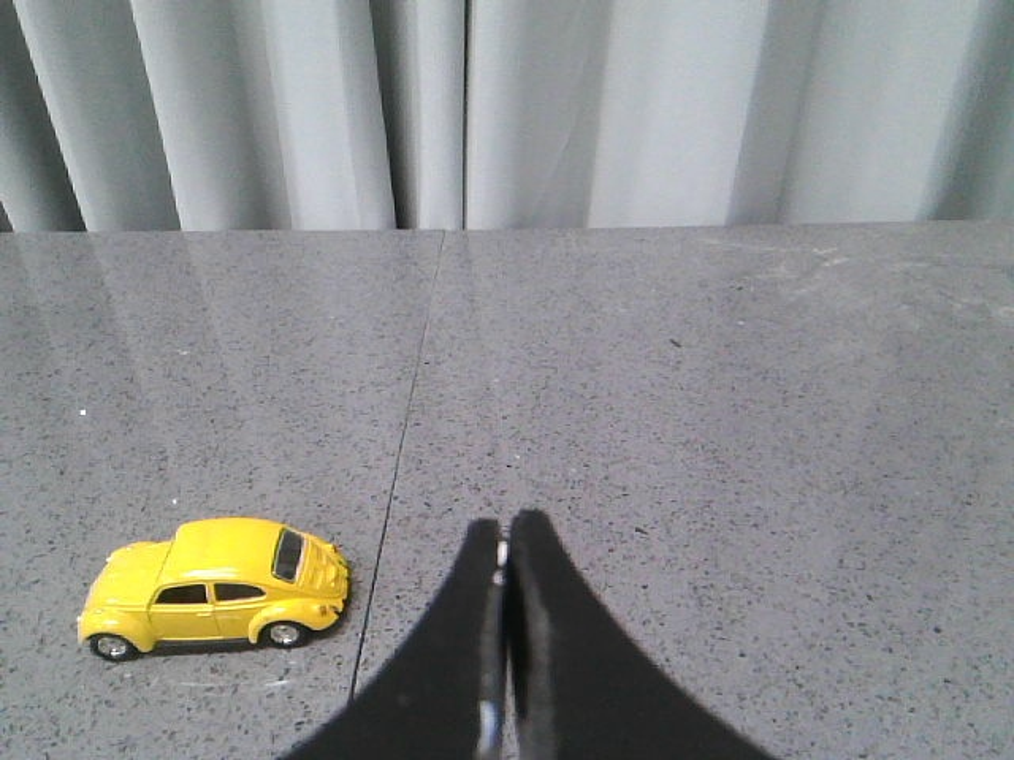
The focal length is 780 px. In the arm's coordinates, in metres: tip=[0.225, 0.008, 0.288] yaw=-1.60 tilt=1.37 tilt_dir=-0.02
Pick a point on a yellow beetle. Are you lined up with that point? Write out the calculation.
Yellow beetle: at (251, 578)
Where the gripper would land if lowered straight down: below the image
Gap right in the image ~ -0.113 m
Gap up in the image ~ 0.136 m
Image right, in the arm's axes = (cos(yaw), sin(yaw)) = (cos(-1.60), sin(-1.60)) = (-0.029, -1.000)
Image up, in the arm's axes = (-sin(yaw), cos(yaw)) = (1.000, -0.029)
Move = gap right * image right + gap up * image up = -0.113 * (-0.029, -1.000) + 0.136 * (1.000, -0.029) = (0.139, 0.109) m
Goal = tip + move = (0.225, 0.008) + (0.139, 0.109) = (0.364, 0.117) m
Length of the move = sqrt(0.139**2 + 0.109**2) = 0.177 m
Lined up (within 0.02 m)? 0.177 >= 0.02, so no
